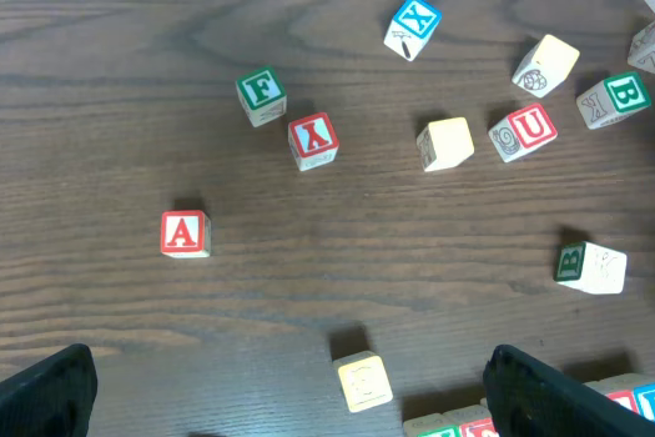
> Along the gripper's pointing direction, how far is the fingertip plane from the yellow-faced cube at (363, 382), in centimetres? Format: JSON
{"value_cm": 12.6}
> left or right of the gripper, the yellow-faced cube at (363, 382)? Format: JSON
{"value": "right"}
